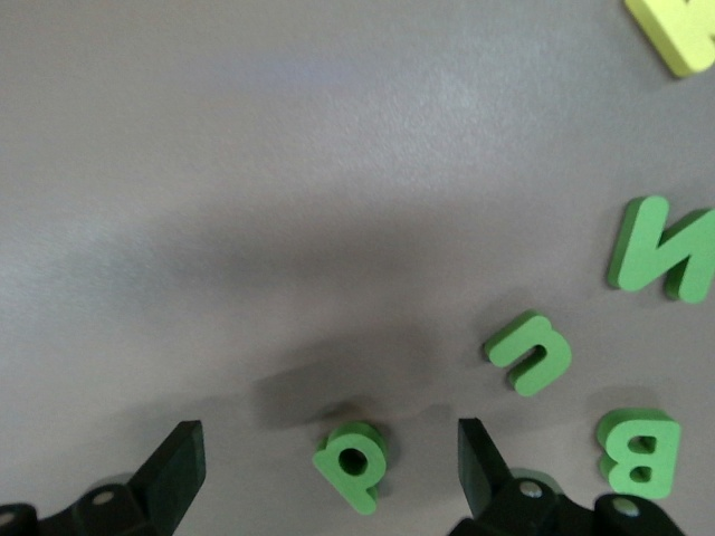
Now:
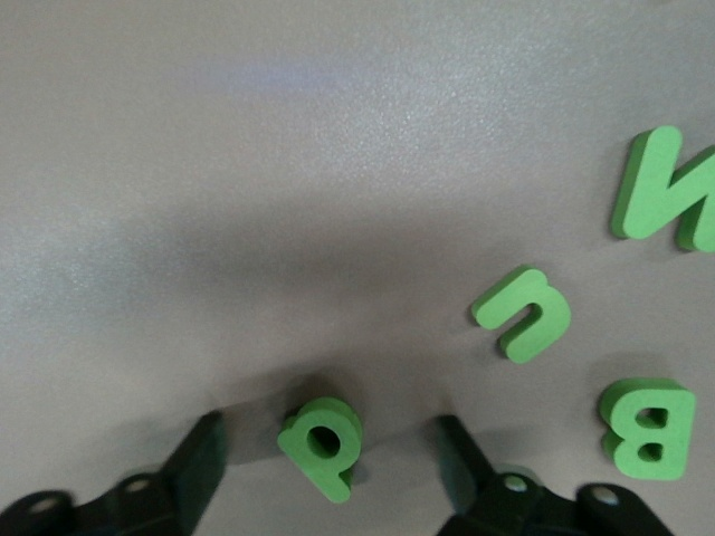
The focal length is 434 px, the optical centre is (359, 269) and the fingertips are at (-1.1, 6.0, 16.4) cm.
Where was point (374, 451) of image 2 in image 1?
[397, 468]
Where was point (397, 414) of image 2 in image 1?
[418, 436]
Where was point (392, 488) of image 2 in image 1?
[413, 501]
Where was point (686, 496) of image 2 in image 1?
[675, 512]
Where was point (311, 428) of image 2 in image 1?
[342, 449]
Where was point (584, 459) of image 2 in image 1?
[583, 478]
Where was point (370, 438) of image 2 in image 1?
[393, 457]
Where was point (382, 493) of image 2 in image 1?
[405, 505]
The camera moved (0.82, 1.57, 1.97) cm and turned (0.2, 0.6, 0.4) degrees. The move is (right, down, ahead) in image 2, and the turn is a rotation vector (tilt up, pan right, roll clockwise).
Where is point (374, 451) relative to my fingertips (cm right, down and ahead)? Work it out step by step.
In image 1: (397, 468)
Lens distortion: small
Without the rotation = (397, 468) rotated by (-0.2, -0.6, -0.4) degrees = (394, 469)
Parallax in x = 394 - 374 = 20 px
Pixels from centre = 394 - 359 = 35 px
Depth = (focal length * move right - pixels from centre * move ahead) / parallax = (434 * 0.82 - 35 * 1.97) / 20 = (355.88 - 68.95) / 20 = 286.93 / 20 = 14.3 cm
Right of the camera = (x - centre x) * depth / focal length = (374 - 359) * 14.3 / 434 = 0.5 cm
Down from the camera = (y - centre y) * depth / focal length = (451 - 269) * 14.3 / 434 = 6.0 cm
From the fingertips = (right, down, depth) - fingertips = (0.5, 6.0, 14.3) - (-1.1, 6.0, 16.4) = (1.6, 0.0, -2.1) cm
Between the fingers? yes
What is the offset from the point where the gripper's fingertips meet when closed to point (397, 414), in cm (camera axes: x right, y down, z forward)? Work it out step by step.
In image 1: (418, 436)
Lens distortion: small
Without the rotation = (418, 436) rotated by (-0.2, -0.6, -0.4) degrees = (415, 437)
Parallax in y = 437 - 414 = 23 px
Pixels from centre = 437 - 269 = 168 px
Depth = (focal length * move down - pixels from centre * move ahead) / parallax = (434 * 1.57 - 168 * 1.97) / 23 = (681.38 - 330.96) / 23 = 350.42 / 23 = 15.2 cm
Right of the camera = (x - centre x) * depth / focal length = (397 - 359) * 15.2 / 434 = 1.3 cm
Down from the camera = (y - centre y) * depth / focal length = (414 - 269) * 15.2 / 434 = 5.1 cm
From the fingertips = (right, down, depth) - fingertips = (1.3, 5.1, 15.2) - (-1.1, 6.0, 16.4) = (2.4, -0.9, -1.2) cm
Between the fingers? maybe
